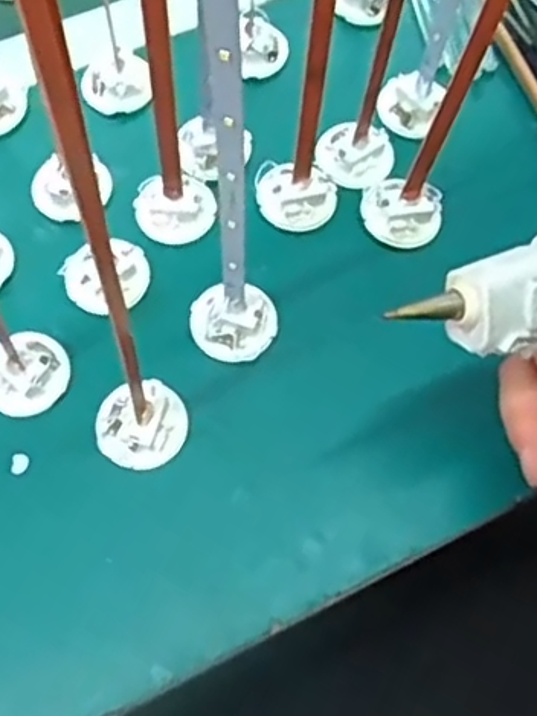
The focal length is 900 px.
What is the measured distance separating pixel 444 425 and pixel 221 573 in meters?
0.120

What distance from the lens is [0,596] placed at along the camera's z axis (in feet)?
1.218

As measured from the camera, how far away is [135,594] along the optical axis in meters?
0.370

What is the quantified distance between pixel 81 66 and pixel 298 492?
253 millimetres

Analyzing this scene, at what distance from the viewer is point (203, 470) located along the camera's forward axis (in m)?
0.390

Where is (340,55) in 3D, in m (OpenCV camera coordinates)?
(0.042, -0.175, 0.505)

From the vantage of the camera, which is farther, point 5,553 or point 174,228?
point 174,228

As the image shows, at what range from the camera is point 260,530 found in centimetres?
38.2

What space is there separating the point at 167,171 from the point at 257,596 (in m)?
0.189

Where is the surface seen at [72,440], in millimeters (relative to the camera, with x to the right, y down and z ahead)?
(-86, 35, 392)

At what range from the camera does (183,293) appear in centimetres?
42.0

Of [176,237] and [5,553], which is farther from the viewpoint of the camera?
[176,237]

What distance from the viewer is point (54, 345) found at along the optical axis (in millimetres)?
403

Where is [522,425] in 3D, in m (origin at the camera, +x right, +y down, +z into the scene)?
(0.090, 0.023, 0.332)

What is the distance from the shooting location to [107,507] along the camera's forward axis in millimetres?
383

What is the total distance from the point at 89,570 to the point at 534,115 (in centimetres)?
31.7

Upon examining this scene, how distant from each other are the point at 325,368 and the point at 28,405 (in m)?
0.135

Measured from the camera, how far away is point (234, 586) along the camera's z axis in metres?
0.373

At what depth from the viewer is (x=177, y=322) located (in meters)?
0.416
